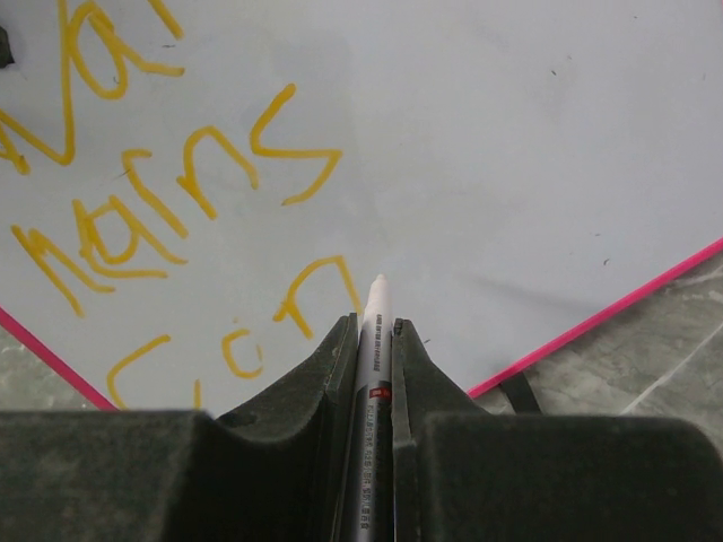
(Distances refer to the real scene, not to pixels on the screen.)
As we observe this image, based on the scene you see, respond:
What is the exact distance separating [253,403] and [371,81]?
15.6 cm

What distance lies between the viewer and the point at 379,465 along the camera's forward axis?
8.5cm

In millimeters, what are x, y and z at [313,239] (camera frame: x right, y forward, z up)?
(-21, 225, 14)

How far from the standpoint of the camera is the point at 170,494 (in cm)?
3.5

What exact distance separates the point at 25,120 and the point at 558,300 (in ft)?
0.82

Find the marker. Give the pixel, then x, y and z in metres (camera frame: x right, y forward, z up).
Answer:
(374, 333), at (0.004, 0.132, -0.017)

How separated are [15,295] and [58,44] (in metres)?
0.11

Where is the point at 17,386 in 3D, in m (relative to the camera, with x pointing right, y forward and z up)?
(-0.281, 0.419, -0.095)

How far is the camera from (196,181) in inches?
8.44

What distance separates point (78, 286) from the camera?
0.744 feet

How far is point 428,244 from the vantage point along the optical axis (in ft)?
0.75

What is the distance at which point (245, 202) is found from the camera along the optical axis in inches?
8.60

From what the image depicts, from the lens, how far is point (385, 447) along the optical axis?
0.09m

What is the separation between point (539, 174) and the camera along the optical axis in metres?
0.22

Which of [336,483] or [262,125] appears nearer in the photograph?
[336,483]

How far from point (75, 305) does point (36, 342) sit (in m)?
0.03

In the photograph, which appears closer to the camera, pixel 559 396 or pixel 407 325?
pixel 407 325
